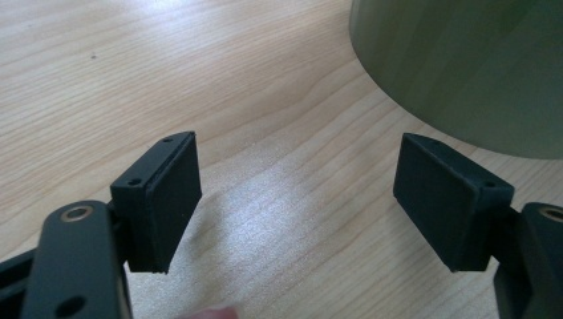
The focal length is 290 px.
Comparing pixel (353, 43) and pixel (337, 285), the smaller distance from the camera belongs to pixel (337, 285).
Between pixel (486, 52) and pixel (371, 23), the object deeper in the scene is pixel (371, 23).
The distance from the camera to pixel (469, 219) is 71 millimeters.
In this image, the depth of pixel (302, 197) is roughly 119 millimeters.
Pixel (486, 52) and pixel (337, 285) sit about 97 millimeters from each other.
